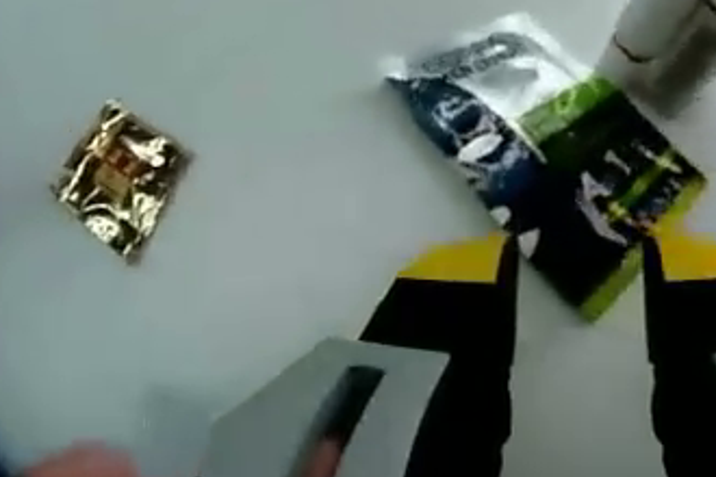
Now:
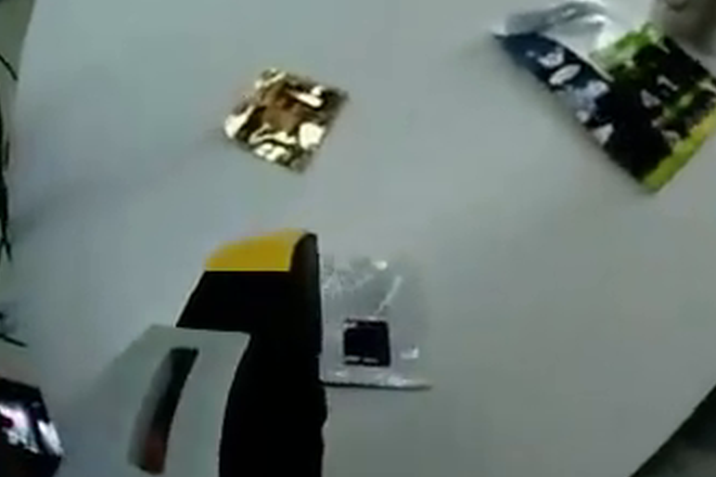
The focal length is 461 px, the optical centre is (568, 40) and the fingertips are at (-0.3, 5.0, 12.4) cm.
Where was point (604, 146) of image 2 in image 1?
[529, 256]
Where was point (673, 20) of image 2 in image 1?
[632, 73]
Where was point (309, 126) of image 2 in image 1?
[144, 196]
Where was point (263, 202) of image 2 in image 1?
[83, 300]
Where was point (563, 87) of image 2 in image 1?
[473, 163]
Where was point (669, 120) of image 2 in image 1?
[616, 216]
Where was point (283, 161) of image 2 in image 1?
[116, 243]
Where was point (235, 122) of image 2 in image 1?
[67, 178]
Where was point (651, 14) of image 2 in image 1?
[604, 60]
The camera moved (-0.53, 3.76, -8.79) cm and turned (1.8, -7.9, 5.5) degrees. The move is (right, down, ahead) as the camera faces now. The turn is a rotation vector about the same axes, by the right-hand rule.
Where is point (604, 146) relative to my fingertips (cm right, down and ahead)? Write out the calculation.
Match in image 1: (529, 256)
Lens distortion: too large to triangulate
Estimated depth ≈ 26.9 cm
Right of the camera = (x − centre x) × depth / focal length = (604 − 568) × 26.9 / 461 = 2.1 cm
Down from the camera = (y − centre y) × depth / focal length = (146 − 40) × 26.9 / 461 = 6.2 cm
Offset = (right, down, depth) − fingertips = (2.1, 6.2, 26.9) − (-0.3, 5.0, 12.4) = (2.4, 1.2, 14.5) cm
Would closing now pinch that exact spot? no
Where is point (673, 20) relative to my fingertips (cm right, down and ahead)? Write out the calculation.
Match in image 1: (632, 73)
Lens distortion: small
Corrected for the turn = (632, 73) rotated by (-1.8, 7.9, -5.5) degrees = (702, 79)
Shift in y = 79 − 20 = 59 px
Pixels from centre = 79 − 40 = 39 px
Depth = (focal length × move down − pixels from centre × move ahead) / shift = (461 × 3.76 − 39 × (-8.79)) / 59 = (1733.36 − (-342.81)) / 59 = 2076.17 / 59 = 35.2 cm
Right of the camera ≈ 8.2 cm
Down from the camera ≈ -1.6 cm
Offset = (right, down, depth) − fingertips = (8.2, -1.6, 35.2) − (-0.3, 5.0, 12.4) = (8.5, -6.6, 22.8) cm
Would closing now pinch that exact spot? no
